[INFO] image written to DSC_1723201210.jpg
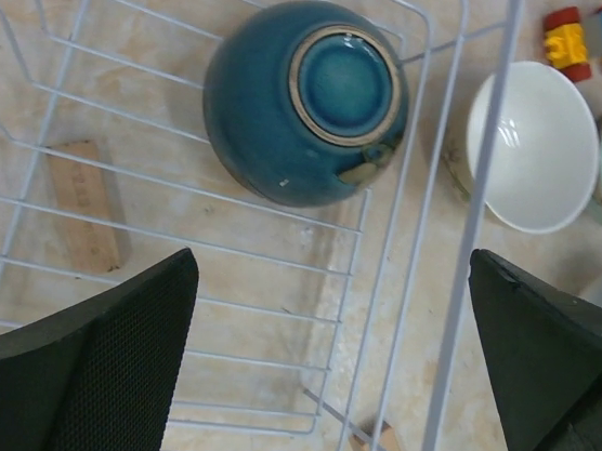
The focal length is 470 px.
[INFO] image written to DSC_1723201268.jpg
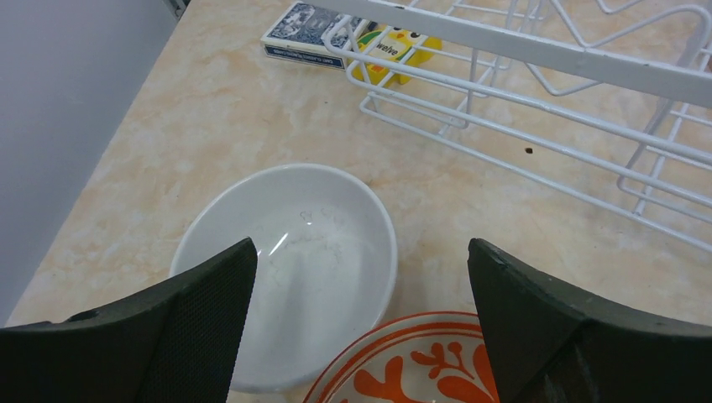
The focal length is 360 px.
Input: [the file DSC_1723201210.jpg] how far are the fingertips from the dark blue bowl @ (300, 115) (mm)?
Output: 98 mm
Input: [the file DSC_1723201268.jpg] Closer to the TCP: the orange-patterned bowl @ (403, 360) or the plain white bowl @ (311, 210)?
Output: The orange-patterned bowl
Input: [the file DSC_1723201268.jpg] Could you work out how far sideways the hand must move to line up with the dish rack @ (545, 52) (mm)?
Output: 62 mm to the right
